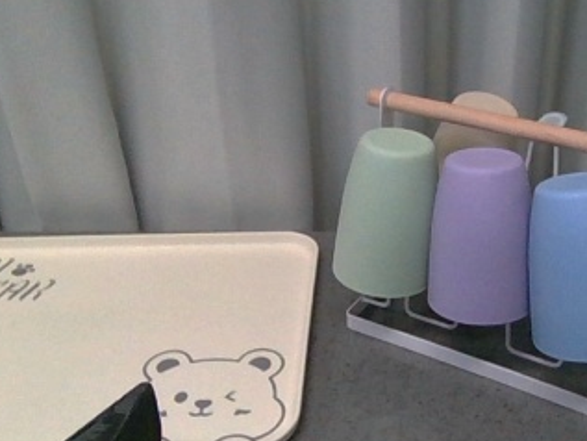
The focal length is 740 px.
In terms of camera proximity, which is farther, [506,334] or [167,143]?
[167,143]

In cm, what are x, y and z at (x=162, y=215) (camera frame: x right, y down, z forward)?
(-13.0, -0.4, 76.6)

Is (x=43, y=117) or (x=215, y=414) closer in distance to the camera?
(x=215, y=414)

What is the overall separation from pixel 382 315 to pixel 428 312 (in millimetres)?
39

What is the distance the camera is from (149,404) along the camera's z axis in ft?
0.326

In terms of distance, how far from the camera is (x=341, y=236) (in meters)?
0.551

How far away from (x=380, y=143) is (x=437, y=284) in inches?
4.19

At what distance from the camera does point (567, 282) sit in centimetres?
44.0

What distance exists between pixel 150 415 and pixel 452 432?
0.425 meters

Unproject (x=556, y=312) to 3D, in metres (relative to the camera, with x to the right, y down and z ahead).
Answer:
(0.167, 0.058, 0.450)

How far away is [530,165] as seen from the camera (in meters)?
0.514

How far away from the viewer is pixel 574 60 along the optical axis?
66.6 cm

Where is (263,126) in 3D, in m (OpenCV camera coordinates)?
(-0.026, -0.087, 0.698)

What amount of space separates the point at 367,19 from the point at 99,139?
0.277 metres

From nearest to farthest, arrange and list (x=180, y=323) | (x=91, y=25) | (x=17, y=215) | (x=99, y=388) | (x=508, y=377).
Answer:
(x=508, y=377)
(x=99, y=388)
(x=180, y=323)
(x=91, y=25)
(x=17, y=215)

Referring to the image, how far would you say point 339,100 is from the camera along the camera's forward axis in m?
0.696

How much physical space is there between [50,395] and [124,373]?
5.3 cm

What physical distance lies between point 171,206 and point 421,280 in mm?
317

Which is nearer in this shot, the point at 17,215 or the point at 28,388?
the point at 28,388

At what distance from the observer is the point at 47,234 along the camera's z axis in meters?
0.776

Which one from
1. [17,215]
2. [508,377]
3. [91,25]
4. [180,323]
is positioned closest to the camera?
[508,377]

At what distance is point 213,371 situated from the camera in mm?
564

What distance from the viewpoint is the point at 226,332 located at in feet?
1.994
